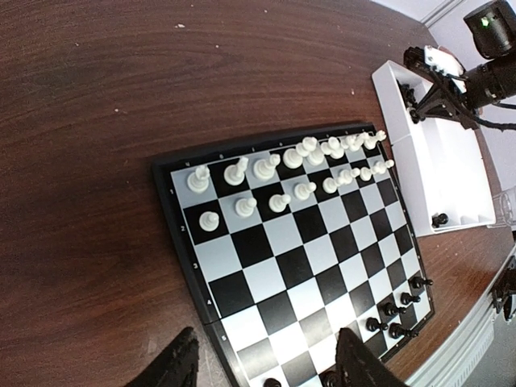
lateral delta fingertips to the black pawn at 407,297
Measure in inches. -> Right 6.6 in.
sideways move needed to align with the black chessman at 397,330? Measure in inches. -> Right 5.8 in.
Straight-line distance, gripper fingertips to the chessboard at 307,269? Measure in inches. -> About 6.2 in.
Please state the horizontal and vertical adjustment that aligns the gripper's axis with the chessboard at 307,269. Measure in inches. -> Right 1.4 in and down 2.8 in.
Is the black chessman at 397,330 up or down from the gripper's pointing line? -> Down.
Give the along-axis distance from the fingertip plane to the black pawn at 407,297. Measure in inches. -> About 5.8 in.
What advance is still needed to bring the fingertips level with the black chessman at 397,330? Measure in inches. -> About 4.6 in.
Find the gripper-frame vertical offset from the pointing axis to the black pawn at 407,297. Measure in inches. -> Down 5.3 in.
